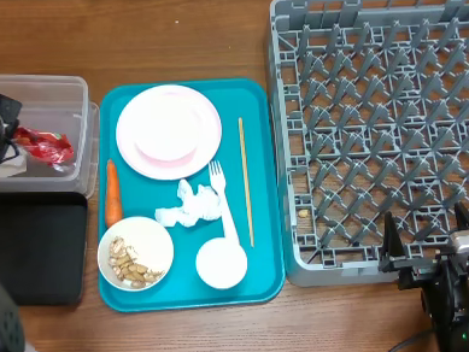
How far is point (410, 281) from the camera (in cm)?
69.2
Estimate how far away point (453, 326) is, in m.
0.64
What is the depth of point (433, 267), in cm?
68.5
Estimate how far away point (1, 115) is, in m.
0.77
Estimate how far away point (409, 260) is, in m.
0.69
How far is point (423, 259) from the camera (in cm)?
68.9
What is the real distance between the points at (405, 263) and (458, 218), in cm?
12.2
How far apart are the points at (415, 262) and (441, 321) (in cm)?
7.7
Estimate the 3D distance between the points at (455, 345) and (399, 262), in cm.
11.4
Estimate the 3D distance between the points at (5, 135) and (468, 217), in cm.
63.7
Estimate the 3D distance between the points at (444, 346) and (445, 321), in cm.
3.0
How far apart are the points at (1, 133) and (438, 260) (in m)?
0.59
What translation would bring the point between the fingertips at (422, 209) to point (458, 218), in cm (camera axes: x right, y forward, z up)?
5.0, 0.1, -1.3
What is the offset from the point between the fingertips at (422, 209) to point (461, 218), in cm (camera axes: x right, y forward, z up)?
5.1, -0.4, -1.3
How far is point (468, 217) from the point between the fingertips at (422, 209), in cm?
5.8
